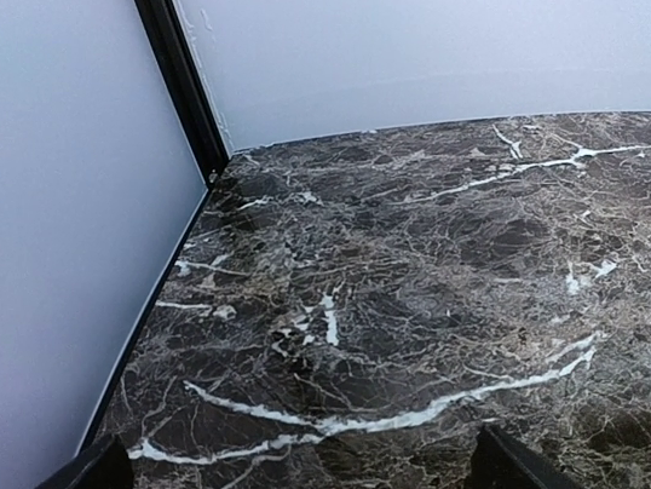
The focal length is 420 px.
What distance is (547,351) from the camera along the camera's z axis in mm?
192

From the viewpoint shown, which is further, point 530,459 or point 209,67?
point 209,67

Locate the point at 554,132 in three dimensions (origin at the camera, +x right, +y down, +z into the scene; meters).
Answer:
(0.226, -0.108, 0.356)

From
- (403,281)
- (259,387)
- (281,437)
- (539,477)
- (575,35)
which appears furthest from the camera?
(575,35)

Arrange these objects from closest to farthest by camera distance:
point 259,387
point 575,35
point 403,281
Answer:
point 259,387 → point 403,281 → point 575,35

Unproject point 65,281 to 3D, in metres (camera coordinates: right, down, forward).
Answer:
(-0.178, 0.026, 0.246)

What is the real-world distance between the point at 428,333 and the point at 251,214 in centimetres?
19.0

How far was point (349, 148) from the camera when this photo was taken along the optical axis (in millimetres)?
405

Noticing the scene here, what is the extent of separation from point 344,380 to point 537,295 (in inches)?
4.80

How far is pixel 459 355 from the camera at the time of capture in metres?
0.205

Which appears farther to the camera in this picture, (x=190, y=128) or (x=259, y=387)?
(x=190, y=128)

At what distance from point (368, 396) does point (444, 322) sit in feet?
0.198

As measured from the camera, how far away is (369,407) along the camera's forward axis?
192 millimetres

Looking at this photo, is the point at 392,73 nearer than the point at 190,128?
Yes

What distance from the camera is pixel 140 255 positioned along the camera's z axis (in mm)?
340

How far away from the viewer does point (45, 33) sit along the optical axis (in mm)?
231

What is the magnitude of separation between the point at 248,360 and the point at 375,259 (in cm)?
10.5

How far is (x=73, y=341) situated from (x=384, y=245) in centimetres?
22.6

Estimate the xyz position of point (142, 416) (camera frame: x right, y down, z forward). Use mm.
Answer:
(-104, 100, 209)

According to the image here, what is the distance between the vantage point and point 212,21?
39.2 centimetres

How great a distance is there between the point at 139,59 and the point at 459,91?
338mm

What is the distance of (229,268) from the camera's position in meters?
0.299

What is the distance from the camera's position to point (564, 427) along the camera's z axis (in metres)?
0.158
